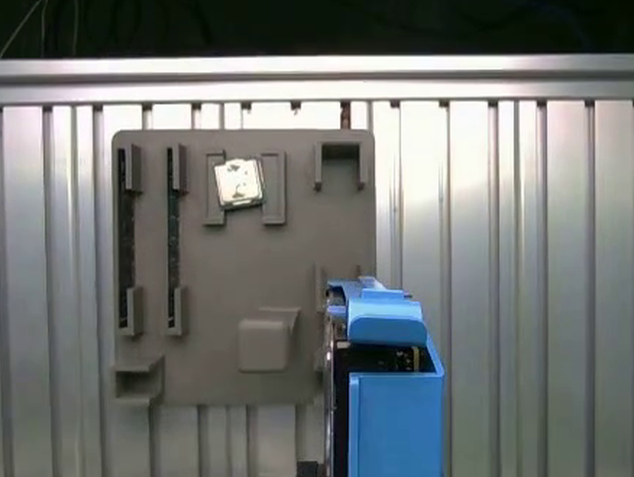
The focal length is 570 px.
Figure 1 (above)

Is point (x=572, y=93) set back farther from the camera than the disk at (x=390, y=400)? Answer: yes
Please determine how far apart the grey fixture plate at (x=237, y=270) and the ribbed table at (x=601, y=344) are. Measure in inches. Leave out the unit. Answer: 11.8
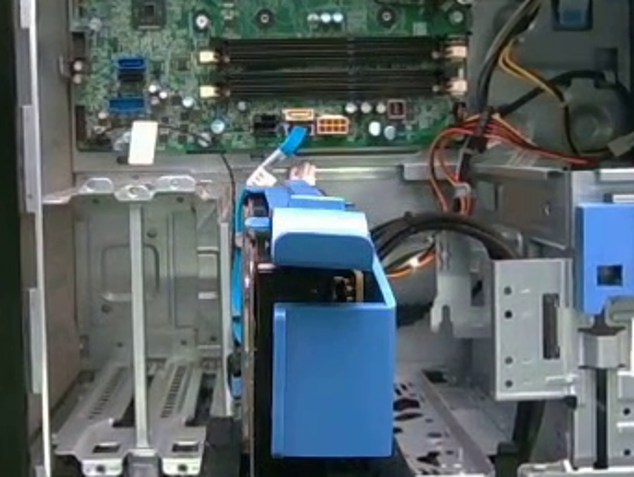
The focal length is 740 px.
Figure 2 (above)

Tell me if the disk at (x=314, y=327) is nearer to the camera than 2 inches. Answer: no
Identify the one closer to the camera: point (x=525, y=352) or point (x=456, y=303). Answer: point (x=525, y=352)
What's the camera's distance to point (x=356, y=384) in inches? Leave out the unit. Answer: 4.8
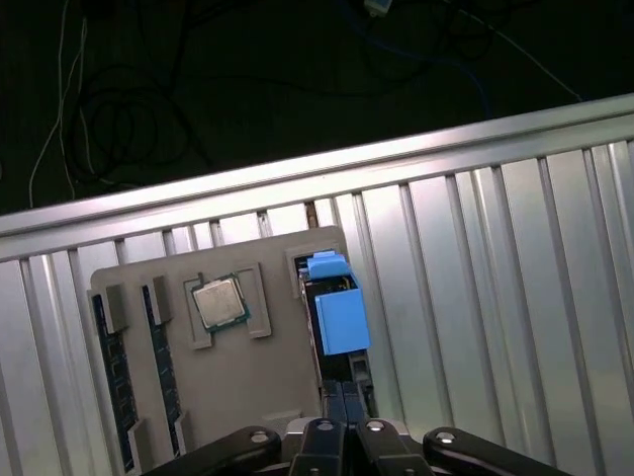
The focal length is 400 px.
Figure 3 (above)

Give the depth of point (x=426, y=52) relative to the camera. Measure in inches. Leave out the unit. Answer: 45.8
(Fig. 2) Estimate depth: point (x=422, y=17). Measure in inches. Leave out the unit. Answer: 17.7
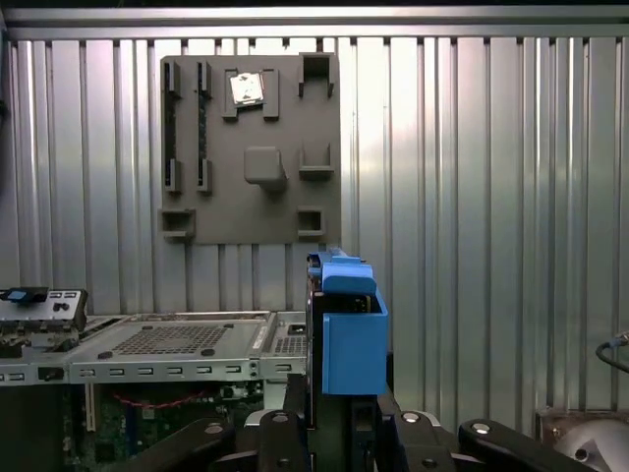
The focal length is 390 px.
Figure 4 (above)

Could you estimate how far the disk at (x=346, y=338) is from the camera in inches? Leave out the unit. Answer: 4.6
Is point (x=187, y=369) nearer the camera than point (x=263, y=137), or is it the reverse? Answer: point (x=187, y=369)
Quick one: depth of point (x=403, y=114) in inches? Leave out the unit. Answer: 18.0
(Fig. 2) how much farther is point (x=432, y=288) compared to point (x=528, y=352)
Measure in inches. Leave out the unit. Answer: 5.9
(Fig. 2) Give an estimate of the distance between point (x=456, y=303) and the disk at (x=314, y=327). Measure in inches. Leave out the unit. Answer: 12.6
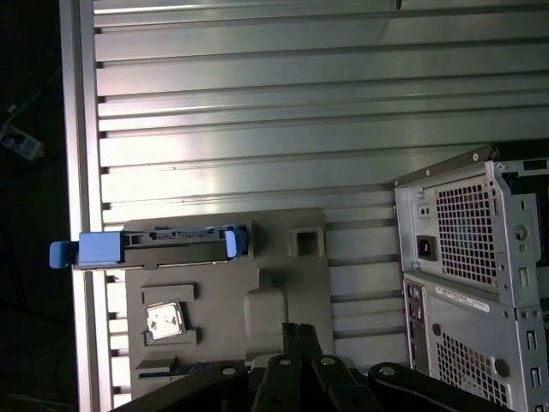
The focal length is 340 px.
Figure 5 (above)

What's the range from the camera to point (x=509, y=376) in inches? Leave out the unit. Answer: 8.4
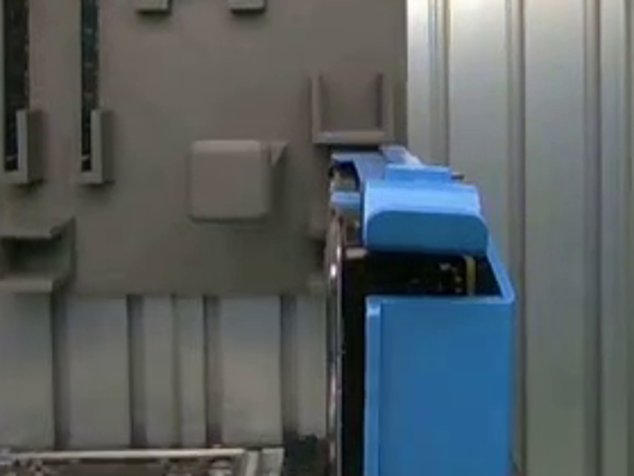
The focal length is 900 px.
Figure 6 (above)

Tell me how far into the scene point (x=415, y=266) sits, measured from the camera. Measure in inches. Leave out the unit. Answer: 4.8
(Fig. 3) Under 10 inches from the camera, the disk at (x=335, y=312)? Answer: yes
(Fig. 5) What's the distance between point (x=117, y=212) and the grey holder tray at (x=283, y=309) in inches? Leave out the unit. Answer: 9.4
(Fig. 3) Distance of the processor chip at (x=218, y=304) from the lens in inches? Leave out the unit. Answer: 12.1
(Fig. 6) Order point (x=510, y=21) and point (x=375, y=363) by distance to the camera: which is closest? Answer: point (x=375, y=363)
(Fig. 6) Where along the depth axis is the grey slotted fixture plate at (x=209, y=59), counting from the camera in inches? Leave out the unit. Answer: 17.4
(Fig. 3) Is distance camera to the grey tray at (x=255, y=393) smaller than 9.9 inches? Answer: no
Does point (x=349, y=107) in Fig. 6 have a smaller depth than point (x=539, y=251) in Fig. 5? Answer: no
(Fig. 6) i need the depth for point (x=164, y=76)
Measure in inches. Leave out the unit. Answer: 17.5
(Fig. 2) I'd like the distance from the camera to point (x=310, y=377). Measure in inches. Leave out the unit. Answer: 4.7
